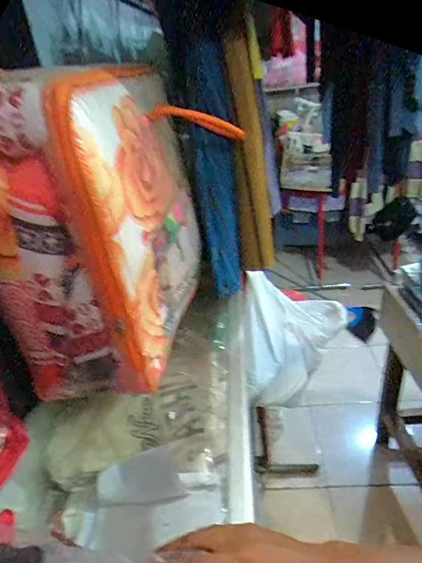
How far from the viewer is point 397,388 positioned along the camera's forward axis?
5.204 ft

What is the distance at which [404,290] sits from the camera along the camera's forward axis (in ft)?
4.261

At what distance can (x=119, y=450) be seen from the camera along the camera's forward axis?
680 millimetres

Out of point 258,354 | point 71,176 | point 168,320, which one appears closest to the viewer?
point 71,176

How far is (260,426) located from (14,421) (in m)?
1.103

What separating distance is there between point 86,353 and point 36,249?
0.166 metres

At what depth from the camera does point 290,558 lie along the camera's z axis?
35.1cm

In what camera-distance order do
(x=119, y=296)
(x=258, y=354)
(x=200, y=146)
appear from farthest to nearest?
(x=258, y=354) > (x=200, y=146) > (x=119, y=296)

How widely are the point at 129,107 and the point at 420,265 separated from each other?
1107 mm

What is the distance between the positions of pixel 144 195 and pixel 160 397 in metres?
0.393

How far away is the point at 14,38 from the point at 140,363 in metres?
0.589

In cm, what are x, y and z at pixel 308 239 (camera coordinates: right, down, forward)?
(73.4, -31.5, 284.6)

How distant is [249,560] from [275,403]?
0.780m

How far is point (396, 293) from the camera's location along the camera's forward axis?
1328mm

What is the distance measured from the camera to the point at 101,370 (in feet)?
1.869

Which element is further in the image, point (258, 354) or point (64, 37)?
point (64, 37)

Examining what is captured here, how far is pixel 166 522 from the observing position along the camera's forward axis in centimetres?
61.5

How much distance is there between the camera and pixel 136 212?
0.491m

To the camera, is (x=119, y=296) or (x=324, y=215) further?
(x=324, y=215)

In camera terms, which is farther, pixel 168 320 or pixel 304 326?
pixel 304 326

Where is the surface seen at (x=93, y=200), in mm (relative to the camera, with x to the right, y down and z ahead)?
(-133, -91, 427)

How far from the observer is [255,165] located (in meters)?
0.739

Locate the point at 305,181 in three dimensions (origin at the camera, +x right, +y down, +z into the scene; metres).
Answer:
(0.622, -0.659, 2.477)
